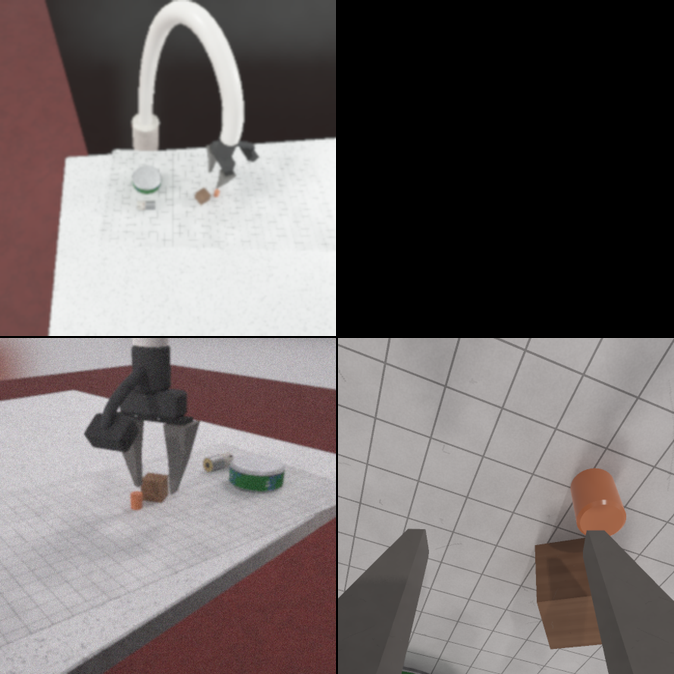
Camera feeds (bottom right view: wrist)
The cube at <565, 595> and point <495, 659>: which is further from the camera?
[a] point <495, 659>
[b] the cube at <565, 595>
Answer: [a] point <495, 659>
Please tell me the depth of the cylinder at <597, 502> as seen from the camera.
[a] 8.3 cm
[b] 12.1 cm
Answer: [b] 12.1 cm
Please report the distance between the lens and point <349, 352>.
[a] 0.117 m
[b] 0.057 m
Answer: [a] 0.117 m
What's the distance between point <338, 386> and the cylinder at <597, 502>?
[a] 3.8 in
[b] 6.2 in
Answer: [a] 3.8 in
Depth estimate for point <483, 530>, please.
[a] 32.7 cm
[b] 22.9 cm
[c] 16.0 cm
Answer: [c] 16.0 cm
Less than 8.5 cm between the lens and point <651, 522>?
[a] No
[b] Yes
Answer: [a] No
